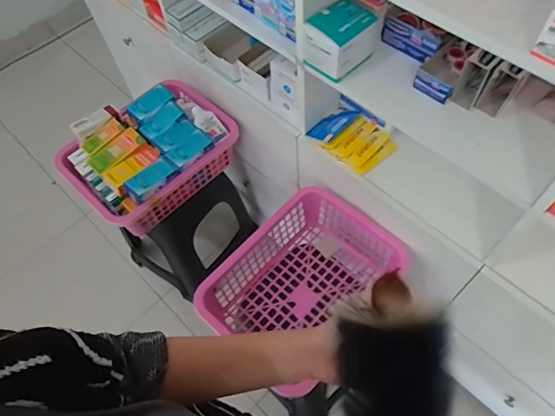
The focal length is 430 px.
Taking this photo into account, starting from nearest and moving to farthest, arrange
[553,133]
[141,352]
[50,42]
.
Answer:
[141,352], [553,133], [50,42]

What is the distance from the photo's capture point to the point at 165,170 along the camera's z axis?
107.3cm

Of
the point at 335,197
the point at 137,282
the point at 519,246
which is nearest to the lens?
the point at 519,246

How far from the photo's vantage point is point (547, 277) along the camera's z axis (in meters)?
0.800

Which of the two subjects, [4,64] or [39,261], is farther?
[4,64]

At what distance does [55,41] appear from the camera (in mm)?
2260

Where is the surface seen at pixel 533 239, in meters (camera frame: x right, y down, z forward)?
(0.486, 0.060, 0.796)

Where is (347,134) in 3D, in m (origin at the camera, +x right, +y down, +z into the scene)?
(0.161, -0.168, 0.971)

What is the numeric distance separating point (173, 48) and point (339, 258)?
0.768 m

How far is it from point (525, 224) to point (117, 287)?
139.4 centimetres

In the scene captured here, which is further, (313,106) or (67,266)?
(67,266)

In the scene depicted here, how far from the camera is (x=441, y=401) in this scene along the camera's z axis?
0.413 metres

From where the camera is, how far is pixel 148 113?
1.127 m

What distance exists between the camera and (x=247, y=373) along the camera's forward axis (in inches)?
17.57

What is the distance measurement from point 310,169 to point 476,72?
0.431m

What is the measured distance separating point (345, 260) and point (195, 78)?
0.681m

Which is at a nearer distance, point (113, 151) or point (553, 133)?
point (553, 133)

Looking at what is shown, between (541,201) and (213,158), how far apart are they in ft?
2.599

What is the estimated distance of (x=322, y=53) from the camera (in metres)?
0.747

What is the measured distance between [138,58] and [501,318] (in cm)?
127.5

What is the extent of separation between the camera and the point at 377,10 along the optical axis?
2.485ft

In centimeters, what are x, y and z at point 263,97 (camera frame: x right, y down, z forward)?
(-3.5, -27.7, 107.7)

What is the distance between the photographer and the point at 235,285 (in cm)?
103.8
